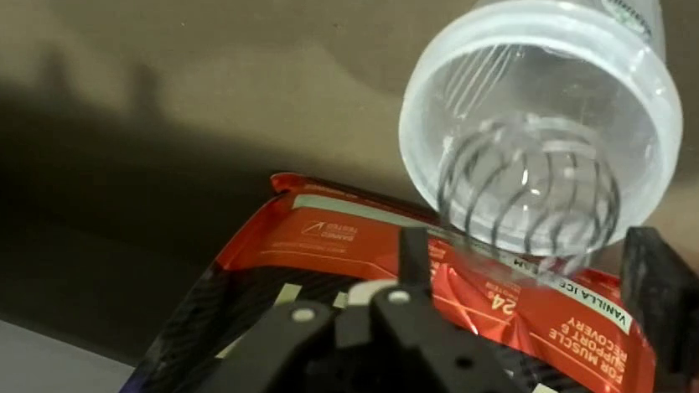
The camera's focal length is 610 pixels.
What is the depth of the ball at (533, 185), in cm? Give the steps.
Actual size: about 6.7 cm
Opposite edges: (447, 149), (618, 221)
Size in the image = sqrt((618 - 447)^2 + (221 - 149)^2) = 186 px
Distance from the camera = focal length * actual size / size in the image = 610 * 6.7 / 186 = 22.0 cm
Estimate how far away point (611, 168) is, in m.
0.208
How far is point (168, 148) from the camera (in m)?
0.480
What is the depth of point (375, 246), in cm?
37.5
